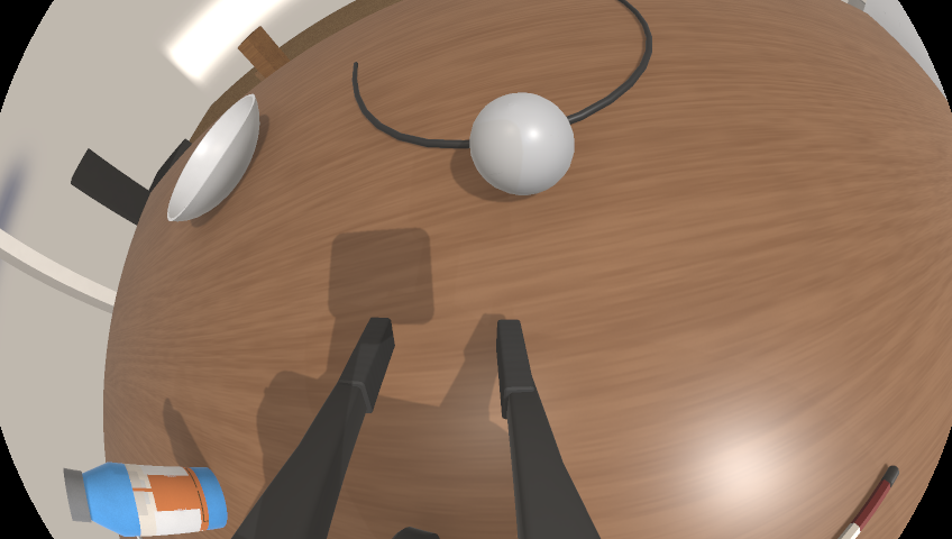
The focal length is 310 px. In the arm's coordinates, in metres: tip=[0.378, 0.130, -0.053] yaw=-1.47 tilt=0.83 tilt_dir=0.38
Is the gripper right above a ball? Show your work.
Ball: pixel (522, 144)
Where the gripper would land, going straight down: (458, 340)
Offset right in the picture ≈ 0.032 m
Offset up in the picture ≈ 0.055 m
Picture right, in the arm's axes = (cos(yaw), sin(yaw)) = (cos(-1.47), sin(-1.47)) = (0.101, -0.995)
Picture up, in the arm's axes = (-sin(yaw), cos(yaw)) = (0.995, 0.101)
Move = offset right × picture right + offset up × picture up = 0.032 × (0.101, -0.995) + 0.055 × (0.995, 0.101) = (0.058, -0.026) m
New position = tip + move = (0.378, 0.130) + (0.058, -0.026) = (0.436, 0.104) m
Length of the move = √(0.058² + (-0.026)²) = 0.064 m
Lined up (within 0.02 m)? 0.064 ≥ 0.02, so no
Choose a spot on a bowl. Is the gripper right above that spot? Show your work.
Bowl: pixel (209, 158)
Where the gripper would land, going straight down: (458, 340)
Offset right in the picture ≈ -0.303 m
Offset up in the picture ≈ 0.189 m
Picture right, in the arm's axes = (cos(yaw), sin(yaw)) = (cos(-1.47), sin(-1.47)) = (0.101, -0.995)
Picture up, in the arm's axes = (-sin(yaw), cos(yaw)) = (0.995, 0.101)
Move = offset right × picture right + offset up × picture up = -0.303 × (0.101, -0.995) + 0.189 × (0.995, 0.101) = (0.157, 0.321) m
New position = tip + move = (0.378, 0.130) + (0.157, 0.321) = (0.535, 0.451) m
Length of the move = √(0.157² + 0.321²) = 0.357 m
Lined up (within 0.02 m)? 0.357 ≥ 0.02, so no
